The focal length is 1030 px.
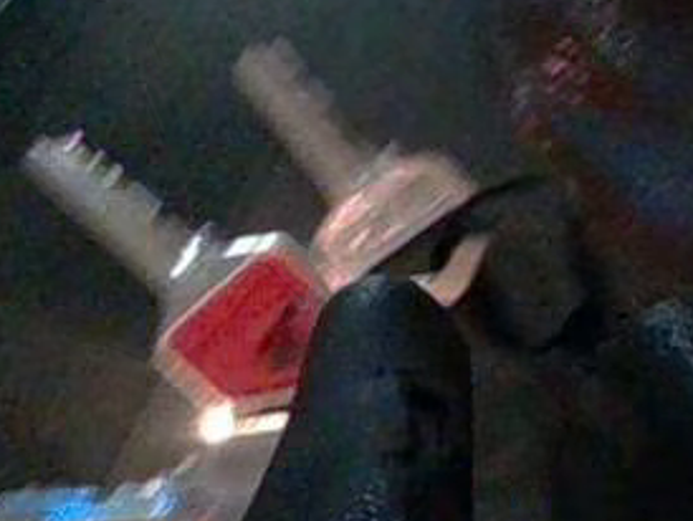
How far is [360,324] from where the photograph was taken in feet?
0.285

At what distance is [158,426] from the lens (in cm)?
13.4

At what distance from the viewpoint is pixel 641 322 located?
0.085 meters

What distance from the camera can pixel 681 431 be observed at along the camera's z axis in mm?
71

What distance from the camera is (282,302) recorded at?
0.412 ft

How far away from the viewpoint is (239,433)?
0.412 feet
